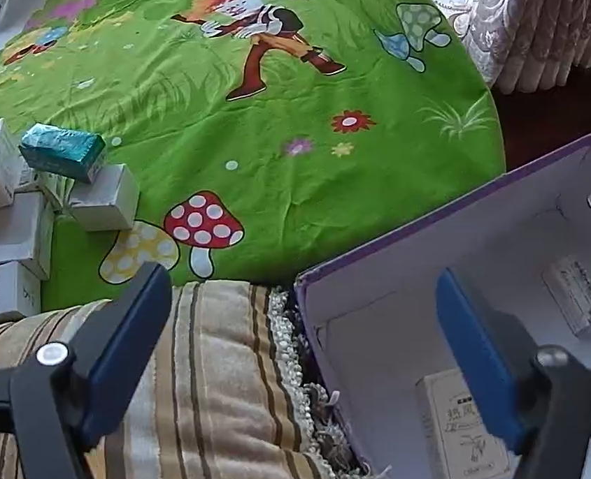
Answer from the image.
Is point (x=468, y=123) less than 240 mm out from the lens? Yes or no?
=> No
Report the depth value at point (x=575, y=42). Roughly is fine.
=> The z-distance from the camera to point (x=575, y=42) is 909 mm.
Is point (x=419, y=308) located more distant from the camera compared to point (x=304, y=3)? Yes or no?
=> No
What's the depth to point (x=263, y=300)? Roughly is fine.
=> From the lens, point (x=263, y=300) is about 275 mm away.
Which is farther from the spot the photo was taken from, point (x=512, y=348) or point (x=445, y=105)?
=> Seen from the camera, of point (x=512, y=348) and point (x=445, y=105) the further one is point (x=445, y=105).
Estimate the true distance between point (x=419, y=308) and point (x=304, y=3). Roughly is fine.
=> The estimated distance from point (x=304, y=3) to point (x=419, y=308) is 374 mm.
